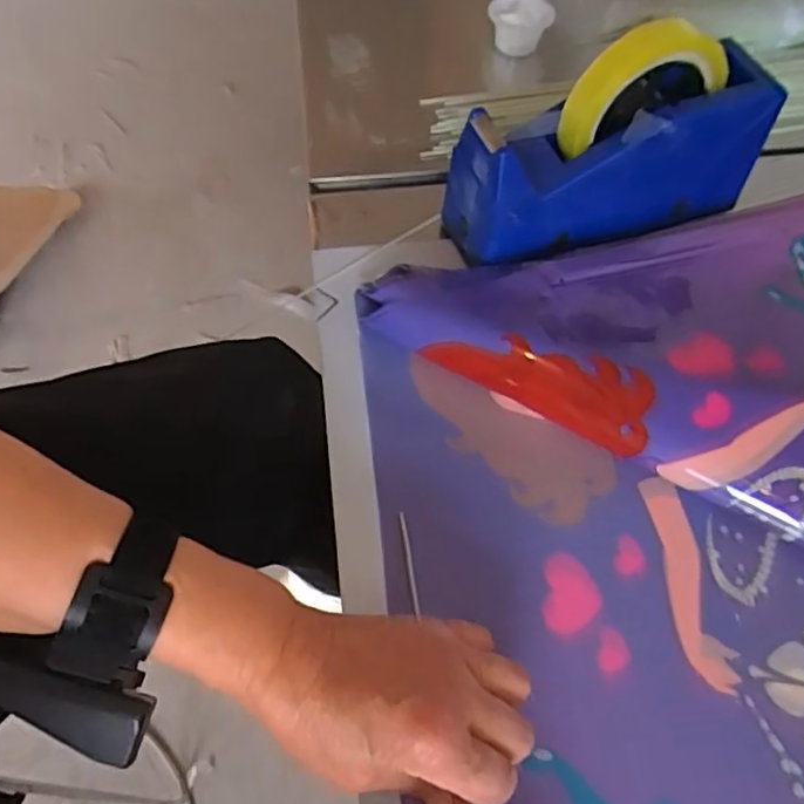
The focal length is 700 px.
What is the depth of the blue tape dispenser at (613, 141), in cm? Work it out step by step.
Endpoints: (445, 187), (786, 90)
True size ≈ 22.6 cm
Apparent size = sqrt((786 - 445)^2 + (187 - 90)^2) = 355 px
Depth = focal length * true size / apparent size = 700 * 22.6 / 355 = 44.6 cm
